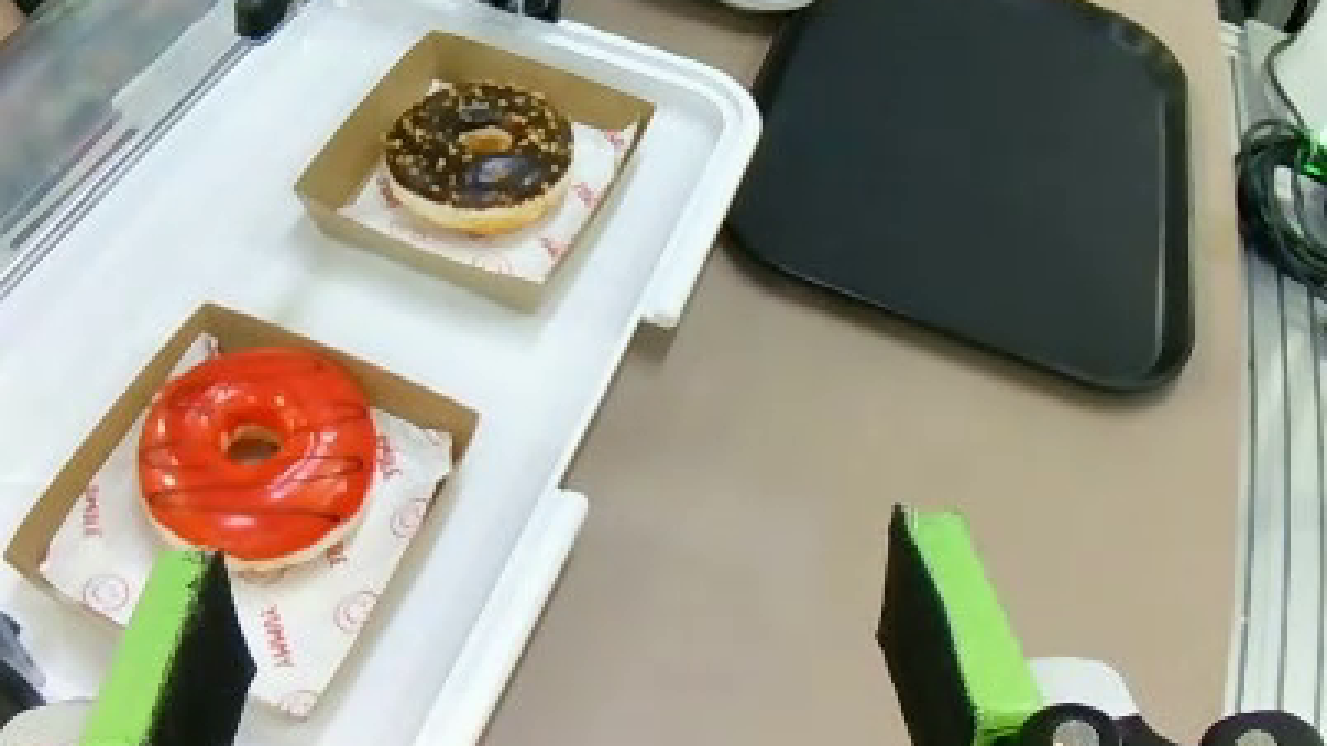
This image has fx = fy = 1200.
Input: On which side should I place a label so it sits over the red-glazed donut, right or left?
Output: Left
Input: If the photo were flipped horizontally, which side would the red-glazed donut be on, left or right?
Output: Right
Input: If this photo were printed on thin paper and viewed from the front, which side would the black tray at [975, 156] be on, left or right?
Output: Right
